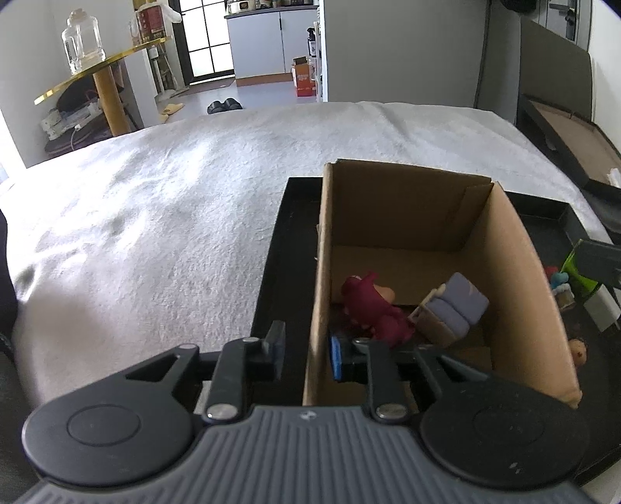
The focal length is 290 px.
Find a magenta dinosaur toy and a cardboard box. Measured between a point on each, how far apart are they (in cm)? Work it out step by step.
Magenta dinosaur toy: pixel (367, 308), depth ~ 19.7 cm
Cardboard box: pixel (415, 226), depth ~ 24.3 cm
Gap across the image ~ 8.3 cm
Depth gap = 24.3 - 19.7 = 4.6 cm
Total distance = sqrt(gap across the image**2 + depth gap**2) = sqrt(8.3**2 + 4.6**2) = 9.5 cm
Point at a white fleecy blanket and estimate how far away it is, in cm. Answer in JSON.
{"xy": [139, 239], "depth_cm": 32.2}
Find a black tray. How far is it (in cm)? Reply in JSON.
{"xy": [553, 226], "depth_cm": 29.1}
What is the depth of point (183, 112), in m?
1.973
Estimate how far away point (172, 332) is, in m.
0.230
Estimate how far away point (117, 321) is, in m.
0.240
